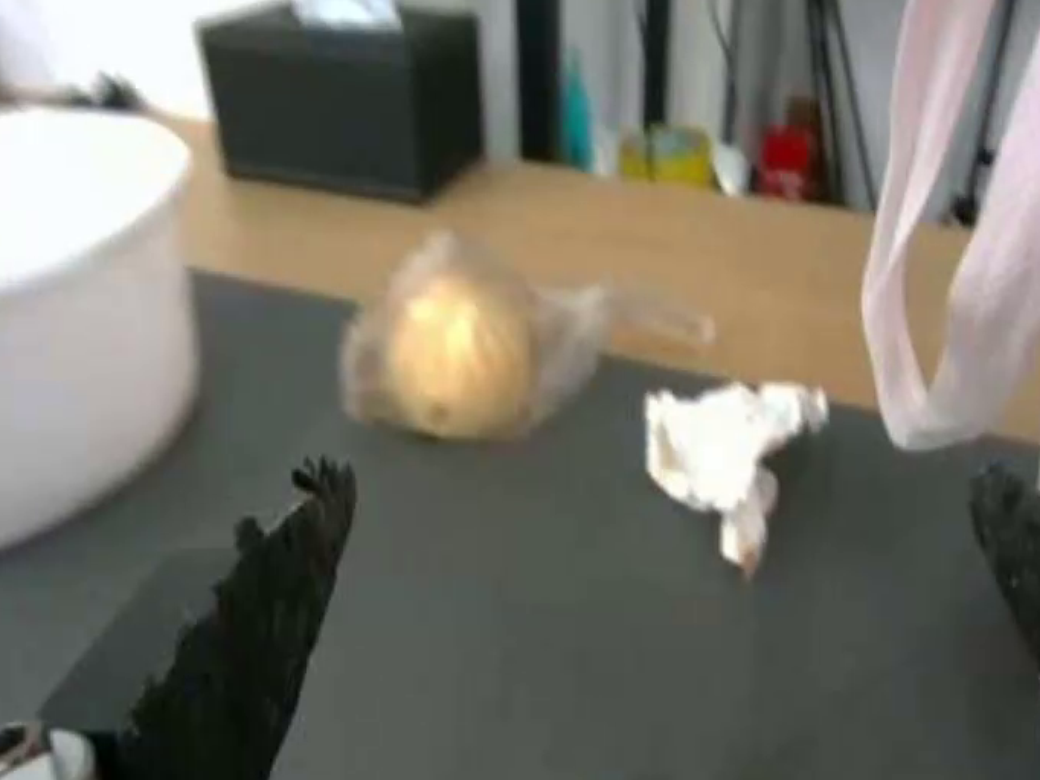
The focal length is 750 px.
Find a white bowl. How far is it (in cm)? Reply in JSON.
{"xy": [6, 323], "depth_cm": 27.6}
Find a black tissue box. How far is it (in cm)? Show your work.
Pixel: (342, 95)
Edge pixels: (211, 101), (483, 105)
Apparent size = √((483 - 211)² + (105 - 101)²) = 272 px
Physical size ≈ 23.0 cm
Distance from the camera = focal length · physical size / apparent size = 750 · 23.0 / 272 = 63.4 cm
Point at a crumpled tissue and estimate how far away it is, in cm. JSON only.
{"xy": [722, 451], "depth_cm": 31.9}
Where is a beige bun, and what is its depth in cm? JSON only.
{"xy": [455, 346], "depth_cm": 36.2}
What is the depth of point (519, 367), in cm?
37.7
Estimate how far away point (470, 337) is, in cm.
36.3
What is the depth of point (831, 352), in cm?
45.7
